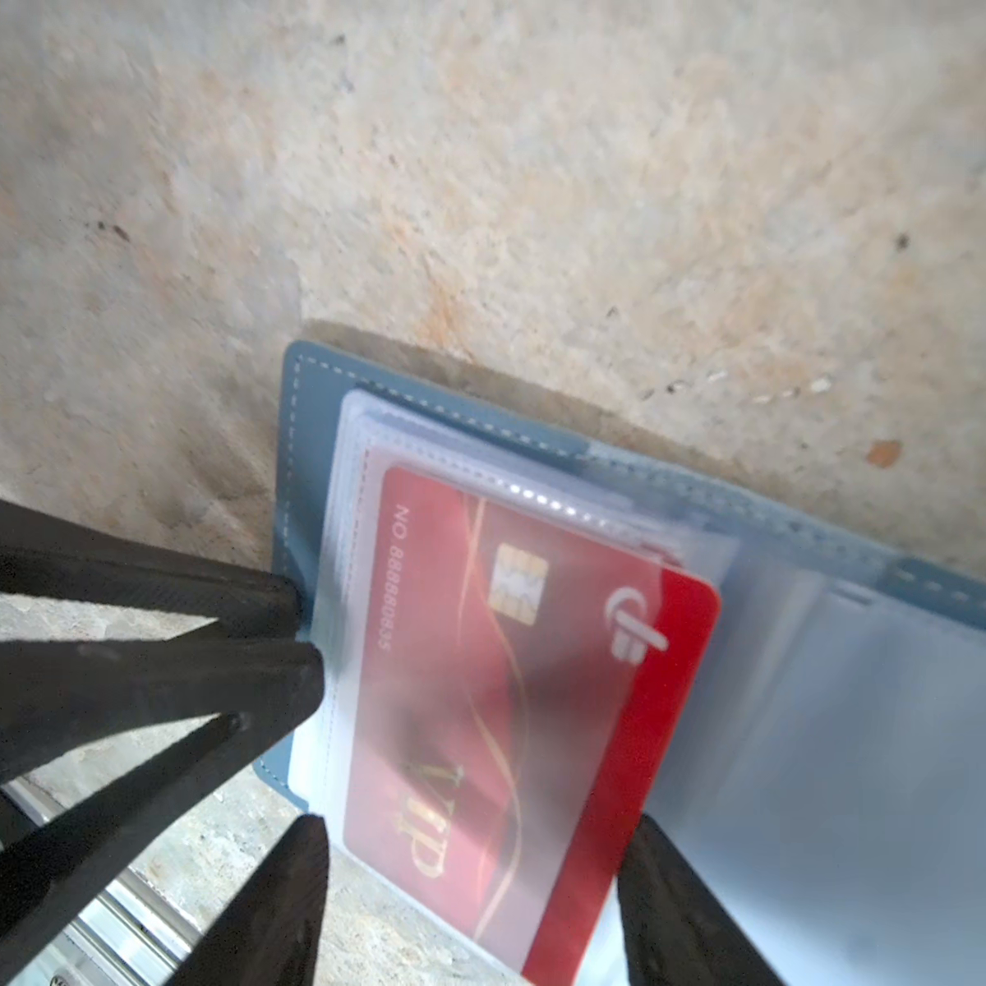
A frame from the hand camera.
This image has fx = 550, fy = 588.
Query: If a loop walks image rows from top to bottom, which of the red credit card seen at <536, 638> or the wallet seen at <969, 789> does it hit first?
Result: the red credit card
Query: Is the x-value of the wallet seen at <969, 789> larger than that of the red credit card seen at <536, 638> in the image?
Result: yes
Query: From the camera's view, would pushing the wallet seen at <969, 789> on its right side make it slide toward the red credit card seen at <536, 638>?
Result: yes
